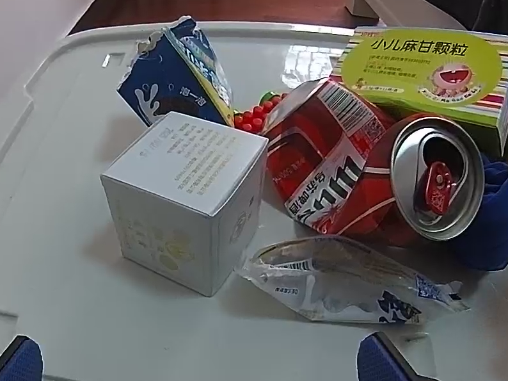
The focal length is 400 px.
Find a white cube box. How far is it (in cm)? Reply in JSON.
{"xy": [183, 191], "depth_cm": 16.6}
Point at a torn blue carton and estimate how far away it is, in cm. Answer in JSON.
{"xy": [177, 82], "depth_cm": 22.6}
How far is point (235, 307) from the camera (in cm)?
19.9
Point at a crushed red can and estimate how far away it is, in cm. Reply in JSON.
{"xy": [379, 175], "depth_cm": 15.6}
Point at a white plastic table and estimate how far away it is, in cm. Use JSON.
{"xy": [135, 361], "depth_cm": 18.2}
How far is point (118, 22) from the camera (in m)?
1.287
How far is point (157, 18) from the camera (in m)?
1.278
